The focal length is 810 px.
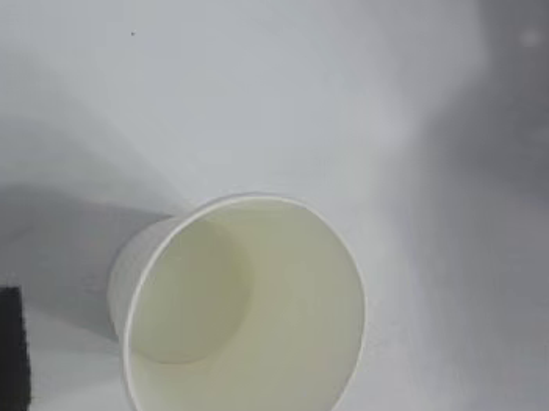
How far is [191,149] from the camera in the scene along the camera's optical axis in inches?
11.46

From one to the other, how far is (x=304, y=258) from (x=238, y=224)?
1.31 inches

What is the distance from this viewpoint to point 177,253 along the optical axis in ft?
0.95

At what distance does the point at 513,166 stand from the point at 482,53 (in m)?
0.05

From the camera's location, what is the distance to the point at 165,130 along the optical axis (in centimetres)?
28.7

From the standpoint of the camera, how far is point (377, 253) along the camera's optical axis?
1.057 feet

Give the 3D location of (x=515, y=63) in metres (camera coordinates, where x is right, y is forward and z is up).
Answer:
(0.105, 0.346, 0.062)

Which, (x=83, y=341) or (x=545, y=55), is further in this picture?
(x=545, y=55)

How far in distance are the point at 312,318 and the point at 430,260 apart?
0.283 ft

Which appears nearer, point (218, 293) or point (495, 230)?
point (218, 293)

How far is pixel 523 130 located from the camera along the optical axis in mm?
348

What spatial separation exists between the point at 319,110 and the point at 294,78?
0.02 meters

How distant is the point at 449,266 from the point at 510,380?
5.9 cm

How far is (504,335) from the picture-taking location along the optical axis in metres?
0.35

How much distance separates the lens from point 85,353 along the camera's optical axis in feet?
0.92

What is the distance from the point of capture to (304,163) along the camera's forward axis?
0.31m

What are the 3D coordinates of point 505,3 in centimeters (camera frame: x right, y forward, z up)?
(10.0, 34.2, 8.8)

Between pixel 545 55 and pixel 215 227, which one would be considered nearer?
pixel 215 227

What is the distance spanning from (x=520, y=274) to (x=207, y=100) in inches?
6.23

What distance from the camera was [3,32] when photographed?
266mm

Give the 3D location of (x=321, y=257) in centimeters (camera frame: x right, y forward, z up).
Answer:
(1.5, 25.4, -1.6)
